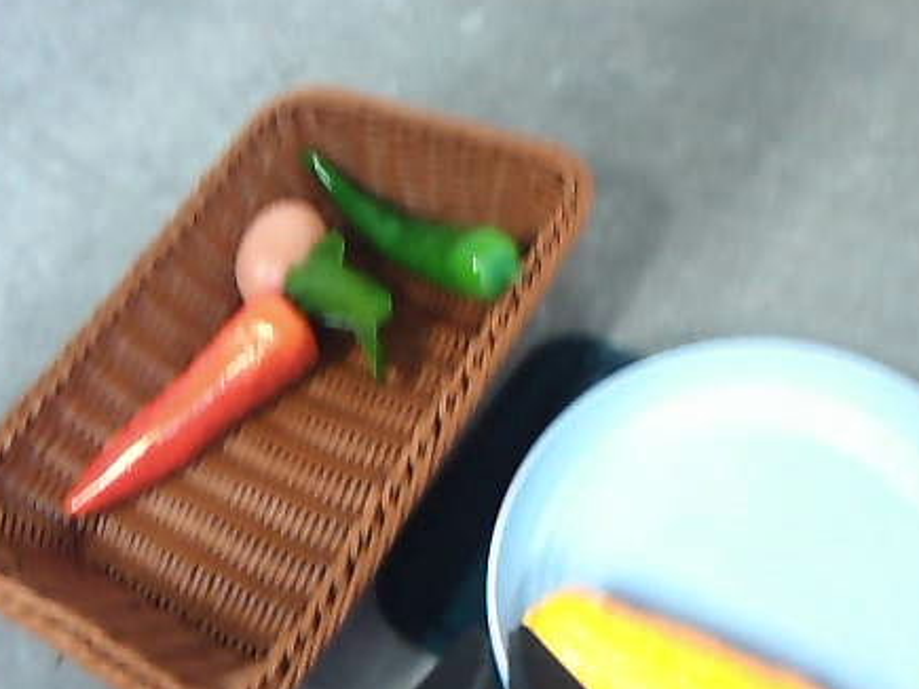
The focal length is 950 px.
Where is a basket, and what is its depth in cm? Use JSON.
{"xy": [224, 535], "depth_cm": 43.5}
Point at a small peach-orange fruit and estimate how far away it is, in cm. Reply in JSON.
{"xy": [279, 241], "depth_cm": 45.9}
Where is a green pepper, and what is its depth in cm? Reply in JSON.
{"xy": [427, 246], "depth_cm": 44.3}
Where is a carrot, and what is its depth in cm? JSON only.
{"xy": [193, 408], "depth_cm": 43.6}
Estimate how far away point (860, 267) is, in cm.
45.1
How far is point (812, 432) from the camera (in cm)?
40.1
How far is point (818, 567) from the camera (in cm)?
37.9
